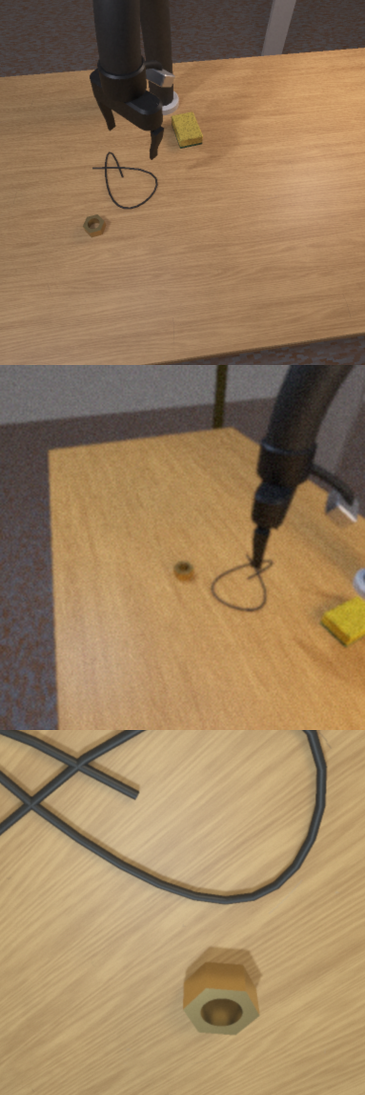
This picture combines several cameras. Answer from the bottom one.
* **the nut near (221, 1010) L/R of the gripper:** Right
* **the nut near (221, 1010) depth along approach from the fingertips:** 11.2 cm
